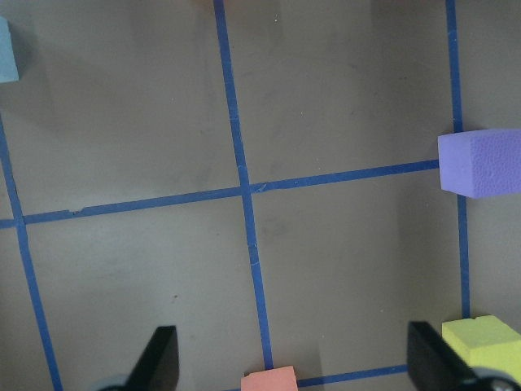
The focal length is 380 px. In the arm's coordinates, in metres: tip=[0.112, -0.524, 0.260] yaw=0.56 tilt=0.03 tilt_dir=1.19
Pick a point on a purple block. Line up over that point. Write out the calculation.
Purple block: at (480, 160)
Where the gripper would land: (267, 227)
Error right in the picture: about 0.196 m
Error up in the picture: about 0.068 m
Picture right, in the arm's axes = (cos(yaw), sin(yaw)) = (cos(0.56), sin(0.56)) = (0.847, 0.531)
Picture up, in the arm's axes = (-sin(yaw), cos(yaw)) = (-0.531, 0.847)
Move = error right * picture right + error up * picture up = 0.196 * (0.847, 0.531) + 0.068 * (-0.531, 0.847) = (0.130, 0.162) m
Target = tip + move = (0.112, -0.524) + (0.130, 0.162) = (0.242, -0.362) m
Length of the move = sqrt(0.130^2 + 0.162^2) = 0.208 m
Lined up before moving (within 0.02 m)? 0.208 >= 0.02, so no
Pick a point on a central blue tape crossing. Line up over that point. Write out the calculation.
Central blue tape crossing: at (234, 120)
Where the gripper would land: (267, 227)
Error right in the picture: about -0.034 m
Error up in the picture: about 0.116 m
Picture right, in the arm's axes = (cos(yaw), sin(yaw)) = (cos(0.56), sin(0.56)) = (0.847, 0.531)
Picture up, in the arm's axes = (-sin(yaw), cos(yaw)) = (-0.531, 0.847)
Move = error right * picture right + error up * picture up = -0.034 * (0.847, 0.531) + 0.116 * (-0.531, 0.847) = (-0.090, 0.080) m
Target = tip + move = (0.112, -0.524) + (-0.090, 0.080) = (0.022, -0.444) m
Length of the move = sqrt((-0.090)^2 + 0.080^2) = 0.120 m
Lined up before moving (within 0.02 m)? 0.120 >= 0.02, so no
